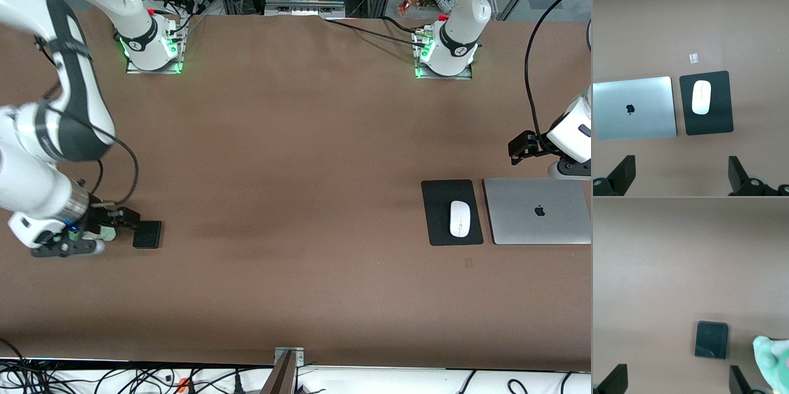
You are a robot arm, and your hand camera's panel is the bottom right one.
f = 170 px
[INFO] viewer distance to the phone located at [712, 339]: 40.3 cm
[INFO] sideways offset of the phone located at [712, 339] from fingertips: right 6.1 cm
